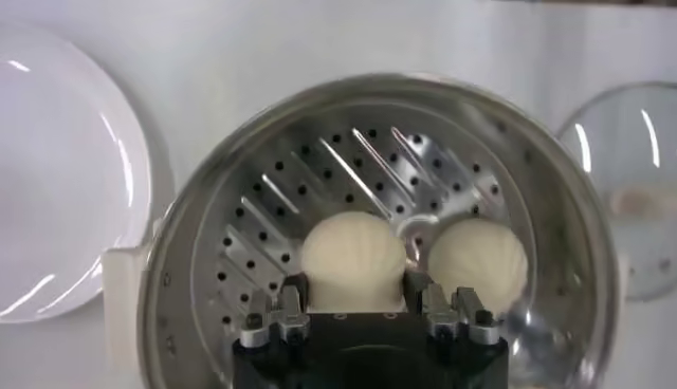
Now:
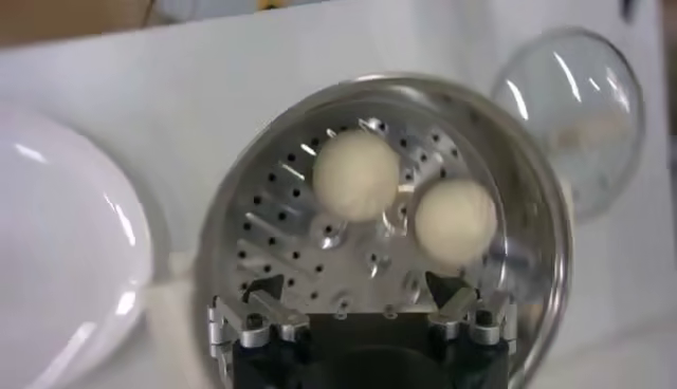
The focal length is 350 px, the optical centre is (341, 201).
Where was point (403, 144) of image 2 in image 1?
[436, 165]
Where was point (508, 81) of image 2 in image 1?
[577, 125]
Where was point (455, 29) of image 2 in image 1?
[530, 54]
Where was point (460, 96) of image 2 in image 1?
[517, 122]
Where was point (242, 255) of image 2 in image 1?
[227, 242]
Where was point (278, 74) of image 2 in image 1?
[324, 61]
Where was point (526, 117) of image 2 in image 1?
[588, 170]
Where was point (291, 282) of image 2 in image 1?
[273, 286]
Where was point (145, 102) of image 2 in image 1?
[181, 59]
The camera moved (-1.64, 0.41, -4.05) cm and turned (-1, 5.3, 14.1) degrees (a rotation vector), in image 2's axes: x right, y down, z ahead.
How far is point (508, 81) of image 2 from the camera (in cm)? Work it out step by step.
Same point in image 1: (577, 125)
Lens distortion: small
Corrected for the turn = (577, 125) rotated by (1, -5.3, -14.1) degrees = (509, 74)
Parallax in y = 74 - 81 = -7 px, too small to triangulate
Depth by eye ~ 50.0 cm
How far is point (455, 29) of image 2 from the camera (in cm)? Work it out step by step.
Same point in image 1: (530, 54)
Lens distortion: small
Corrected for the turn = (530, 54) rotated by (1, -5.3, -14.1) degrees = (452, 16)
Parallax in y = 16 - 29 = -13 px
Pixels from centre = 16 - 201 = -185 px
Depth = (focal length * move down - pixels from centre * move ahead) / parallax = (350 * 0.41 - (-185) * (-4.05)) / (-13) = (143.5 - 749.25) / (-13) = -605.75 / (-13) = 46.6 cm
